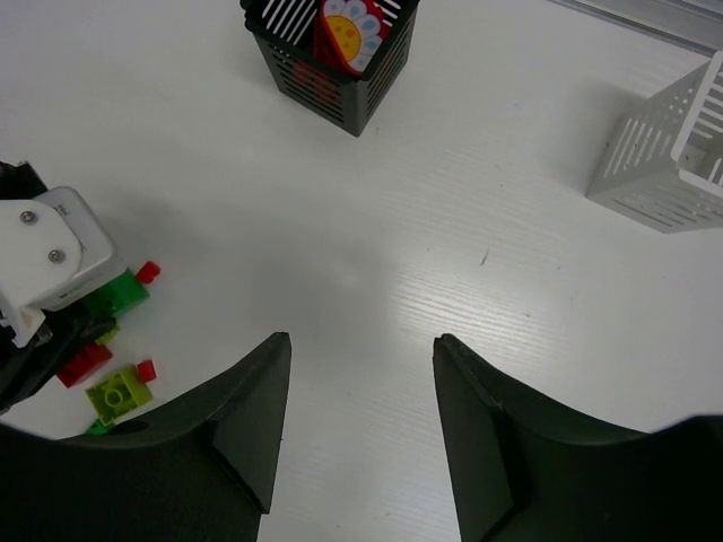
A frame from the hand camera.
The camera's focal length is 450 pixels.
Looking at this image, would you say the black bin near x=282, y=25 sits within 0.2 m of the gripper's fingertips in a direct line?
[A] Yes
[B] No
B
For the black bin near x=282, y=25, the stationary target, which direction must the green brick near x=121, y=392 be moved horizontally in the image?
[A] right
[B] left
A
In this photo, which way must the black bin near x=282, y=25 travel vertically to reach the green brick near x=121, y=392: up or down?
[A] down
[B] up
A
